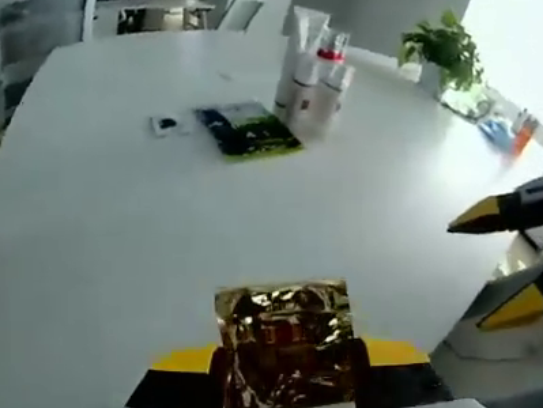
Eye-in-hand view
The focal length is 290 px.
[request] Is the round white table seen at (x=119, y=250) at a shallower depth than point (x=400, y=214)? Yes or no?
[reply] Yes.
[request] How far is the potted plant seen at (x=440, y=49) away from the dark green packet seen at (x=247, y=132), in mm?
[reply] 997 millimeters.
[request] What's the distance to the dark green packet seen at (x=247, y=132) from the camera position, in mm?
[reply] 388 millimeters.
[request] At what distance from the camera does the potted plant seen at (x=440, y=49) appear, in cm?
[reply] 88.2 centimeters.
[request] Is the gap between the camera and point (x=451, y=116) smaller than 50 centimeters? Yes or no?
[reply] No.
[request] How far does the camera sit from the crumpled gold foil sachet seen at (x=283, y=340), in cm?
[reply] 11.8 centimeters.
